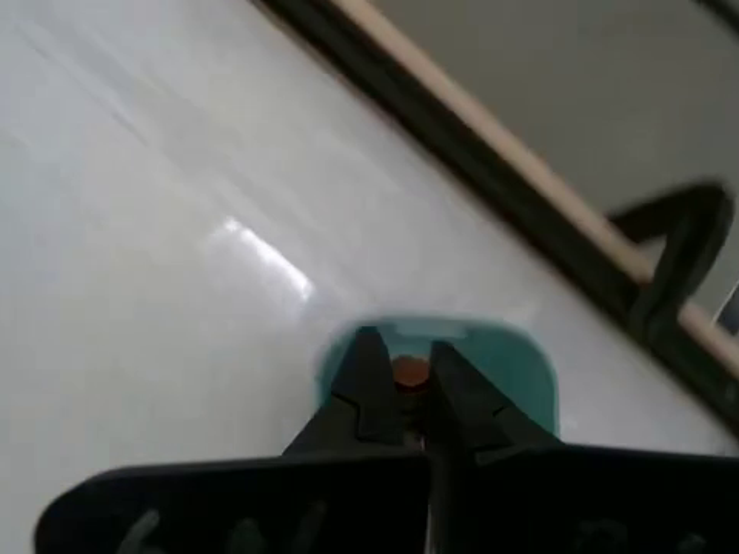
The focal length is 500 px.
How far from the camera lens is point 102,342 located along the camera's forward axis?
0.248 meters

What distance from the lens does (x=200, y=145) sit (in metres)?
0.279

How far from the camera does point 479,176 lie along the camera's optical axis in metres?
0.282

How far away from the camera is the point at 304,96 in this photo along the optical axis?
29.2 centimetres

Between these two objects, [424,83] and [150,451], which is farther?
[424,83]

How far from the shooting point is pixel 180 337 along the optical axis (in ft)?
0.830

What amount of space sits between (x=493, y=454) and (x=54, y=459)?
245 mm

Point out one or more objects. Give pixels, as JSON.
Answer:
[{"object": "teal tray", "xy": [510, 362]}]

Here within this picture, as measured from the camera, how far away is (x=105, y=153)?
0.272 metres

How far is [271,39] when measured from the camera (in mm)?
299

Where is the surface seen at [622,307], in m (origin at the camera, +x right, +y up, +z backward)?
(0.137, -0.016, -0.272)

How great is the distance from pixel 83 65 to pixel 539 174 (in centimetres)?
26.9

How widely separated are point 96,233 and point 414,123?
0.608 feet

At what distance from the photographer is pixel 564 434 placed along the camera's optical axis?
26.3 cm

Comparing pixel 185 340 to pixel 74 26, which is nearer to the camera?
pixel 185 340

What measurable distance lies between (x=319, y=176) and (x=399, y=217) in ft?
0.166

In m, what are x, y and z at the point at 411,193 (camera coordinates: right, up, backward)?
(0.024, 0.047, -0.284)
